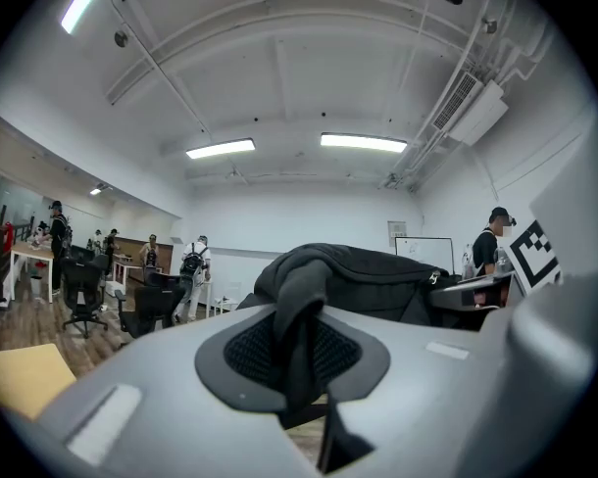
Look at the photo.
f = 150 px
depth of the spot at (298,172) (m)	2.90
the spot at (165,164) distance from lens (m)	2.35
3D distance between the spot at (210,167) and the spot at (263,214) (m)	1.75
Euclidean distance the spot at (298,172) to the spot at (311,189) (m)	0.49
